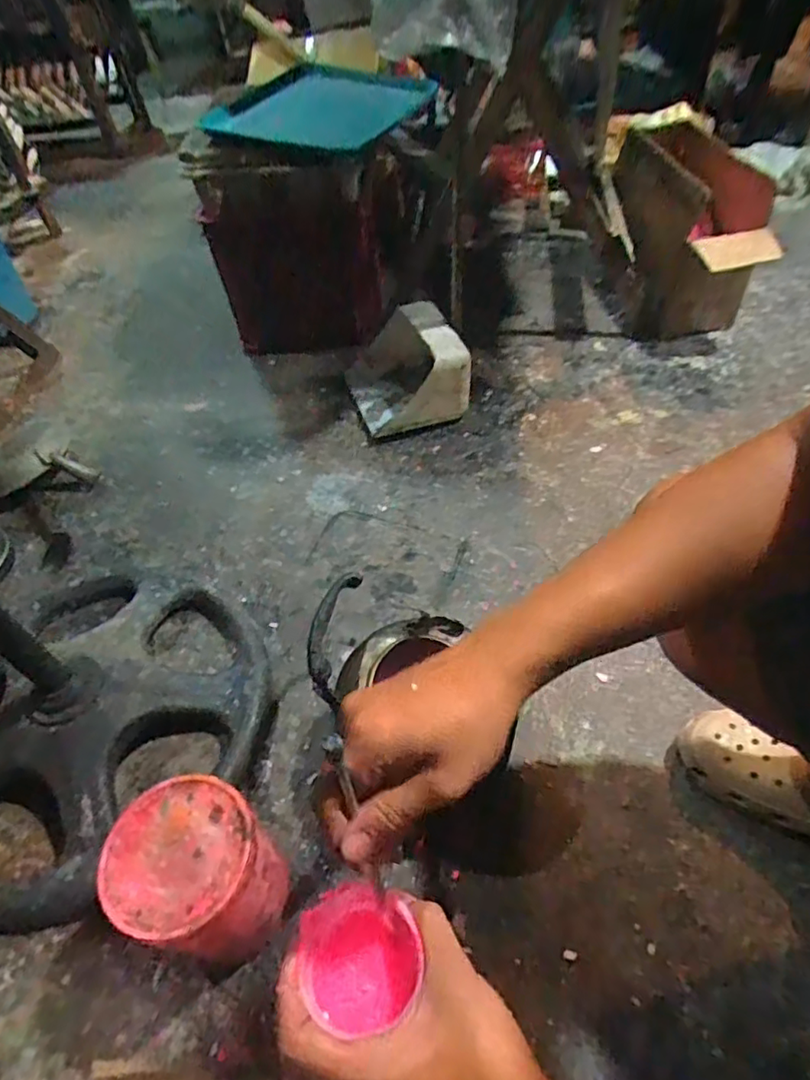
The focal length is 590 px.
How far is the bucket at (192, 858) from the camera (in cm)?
58.9
